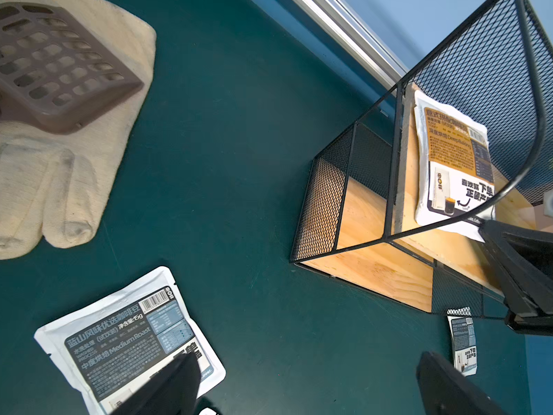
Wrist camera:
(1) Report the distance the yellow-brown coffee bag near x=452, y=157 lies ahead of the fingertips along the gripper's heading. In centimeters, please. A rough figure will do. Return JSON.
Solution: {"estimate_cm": 13}
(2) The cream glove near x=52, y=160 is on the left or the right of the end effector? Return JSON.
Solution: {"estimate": "left"}
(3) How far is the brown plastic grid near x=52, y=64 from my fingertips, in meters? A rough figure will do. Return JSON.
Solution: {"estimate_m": 0.30}
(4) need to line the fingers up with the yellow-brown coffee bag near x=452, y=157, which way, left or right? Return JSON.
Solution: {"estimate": "right"}
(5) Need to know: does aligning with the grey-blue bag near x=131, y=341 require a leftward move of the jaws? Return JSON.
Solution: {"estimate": true}
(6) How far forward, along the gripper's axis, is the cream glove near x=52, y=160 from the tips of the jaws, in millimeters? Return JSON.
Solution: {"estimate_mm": 135}
